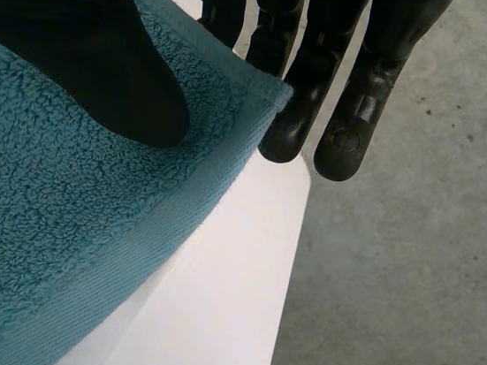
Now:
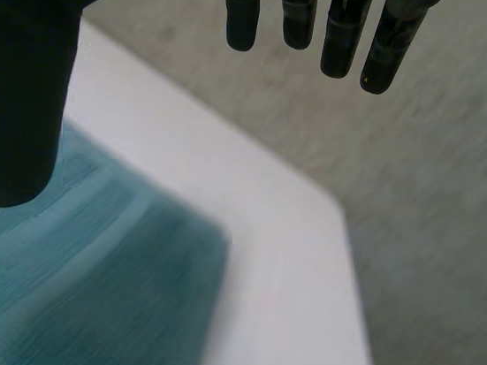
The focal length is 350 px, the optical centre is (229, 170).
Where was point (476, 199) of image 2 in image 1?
[442, 220]
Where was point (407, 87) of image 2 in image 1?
[432, 83]
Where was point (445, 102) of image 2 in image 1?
[460, 114]
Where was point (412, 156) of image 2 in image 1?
[402, 156]
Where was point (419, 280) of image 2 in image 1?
[354, 273]
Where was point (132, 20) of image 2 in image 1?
out of view
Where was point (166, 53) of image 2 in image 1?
out of view
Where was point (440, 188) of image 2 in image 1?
[414, 197]
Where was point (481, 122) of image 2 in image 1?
[484, 148]
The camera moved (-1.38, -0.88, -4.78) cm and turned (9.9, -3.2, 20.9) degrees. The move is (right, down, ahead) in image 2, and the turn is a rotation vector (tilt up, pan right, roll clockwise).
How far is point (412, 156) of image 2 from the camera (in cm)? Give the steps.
In image 1: (402, 156)
Lens distortion: small
Corrected for the turn = (402, 156) rotated by (-9.9, 3.2, -20.9) degrees = (419, 150)
Disparity in x = 419 - 412 = 7 px, too small to triangulate
Depth by eye ≈ 61.0 cm
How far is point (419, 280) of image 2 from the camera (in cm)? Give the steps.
In image 1: (354, 273)
Lens distortion: small
Corrected for the turn = (354, 273) rotated by (-9.9, 3.2, -20.9) degrees = (427, 284)
Disparity in x = 427 - 419 = 8 px, too small to triangulate
Depth by eye ≈ 69.0 cm
